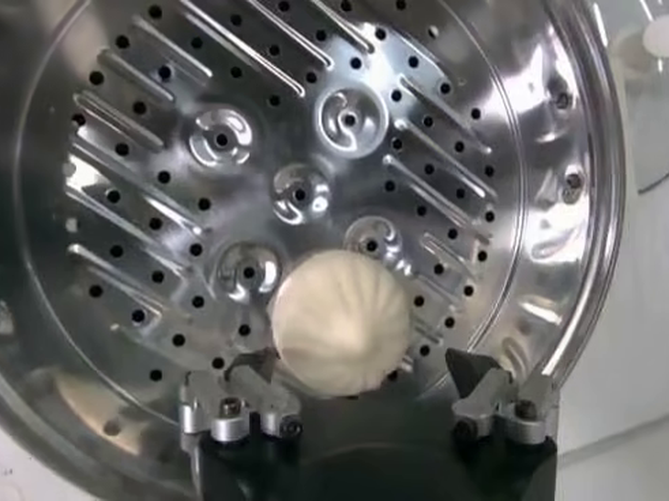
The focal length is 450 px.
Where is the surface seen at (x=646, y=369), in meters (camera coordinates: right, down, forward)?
(0.350, 0.134, 0.496)

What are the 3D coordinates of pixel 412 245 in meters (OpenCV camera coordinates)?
(0.047, -0.003, 0.273)

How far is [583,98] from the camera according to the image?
22.1 centimetres

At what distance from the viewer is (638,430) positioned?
0.495 metres

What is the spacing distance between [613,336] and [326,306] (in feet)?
1.341

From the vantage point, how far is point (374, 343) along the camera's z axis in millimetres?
227

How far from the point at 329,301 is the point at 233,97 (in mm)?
120

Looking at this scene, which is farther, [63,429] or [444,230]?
[444,230]

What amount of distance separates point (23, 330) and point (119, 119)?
111 mm

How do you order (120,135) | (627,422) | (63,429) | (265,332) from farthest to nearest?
1. (627,422)
2. (265,332)
3. (120,135)
4. (63,429)

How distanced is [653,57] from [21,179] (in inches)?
20.33

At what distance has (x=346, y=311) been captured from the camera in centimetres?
22.6

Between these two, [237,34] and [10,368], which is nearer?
[10,368]

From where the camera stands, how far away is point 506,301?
0.271 metres

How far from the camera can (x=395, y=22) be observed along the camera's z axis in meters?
0.261

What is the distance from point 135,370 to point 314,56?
19.5 cm

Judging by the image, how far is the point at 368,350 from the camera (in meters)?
0.226

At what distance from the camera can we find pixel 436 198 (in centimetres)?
27.4

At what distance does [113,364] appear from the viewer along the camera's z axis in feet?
0.766

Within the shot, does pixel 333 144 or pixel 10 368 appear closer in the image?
pixel 10 368

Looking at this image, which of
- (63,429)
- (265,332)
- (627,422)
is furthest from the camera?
(627,422)

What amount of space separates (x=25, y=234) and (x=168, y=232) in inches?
2.51

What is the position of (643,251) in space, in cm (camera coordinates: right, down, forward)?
(34.4, 0.1, 49.3)
